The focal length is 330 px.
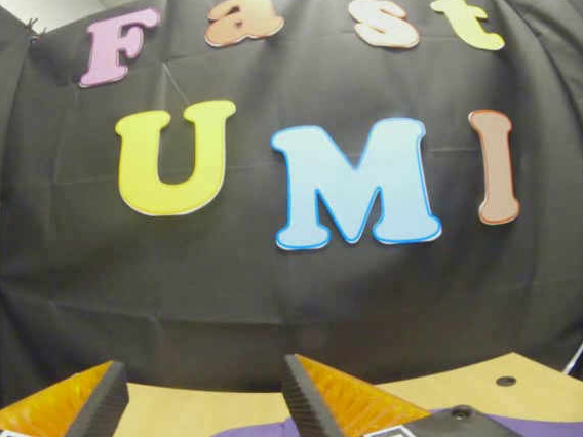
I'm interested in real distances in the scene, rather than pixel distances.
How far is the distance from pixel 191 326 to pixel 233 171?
1.463 ft

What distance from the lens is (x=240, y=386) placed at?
0.682 meters

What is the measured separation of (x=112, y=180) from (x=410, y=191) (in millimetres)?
793

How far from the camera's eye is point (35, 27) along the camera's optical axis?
1.103 m

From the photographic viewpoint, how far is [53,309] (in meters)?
0.739

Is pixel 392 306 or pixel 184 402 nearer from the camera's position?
pixel 184 402

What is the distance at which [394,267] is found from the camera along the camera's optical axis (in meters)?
0.715

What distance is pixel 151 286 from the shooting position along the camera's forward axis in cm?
74.4

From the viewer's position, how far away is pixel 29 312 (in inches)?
29.22

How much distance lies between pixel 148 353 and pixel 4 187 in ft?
2.921

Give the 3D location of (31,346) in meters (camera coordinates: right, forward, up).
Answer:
(-0.785, 0.721, -0.485)

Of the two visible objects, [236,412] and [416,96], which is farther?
[416,96]

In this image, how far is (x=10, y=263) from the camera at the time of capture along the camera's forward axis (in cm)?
78.7

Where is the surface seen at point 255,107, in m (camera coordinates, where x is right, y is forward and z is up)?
(-0.088, 0.854, 0.347)

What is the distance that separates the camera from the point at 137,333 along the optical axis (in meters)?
0.716

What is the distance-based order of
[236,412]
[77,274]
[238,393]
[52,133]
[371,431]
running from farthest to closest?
[52,133] → [77,274] → [238,393] → [236,412] → [371,431]

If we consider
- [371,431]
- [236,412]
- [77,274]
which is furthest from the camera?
[77,274]

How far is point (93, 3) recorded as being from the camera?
7.640 ft

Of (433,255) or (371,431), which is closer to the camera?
(371,431)

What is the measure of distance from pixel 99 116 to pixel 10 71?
0.730 metres

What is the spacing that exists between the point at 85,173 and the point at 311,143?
67.3 cm

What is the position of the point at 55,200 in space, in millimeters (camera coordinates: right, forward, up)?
(-725, 828, 63)

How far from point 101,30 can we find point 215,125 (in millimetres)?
876
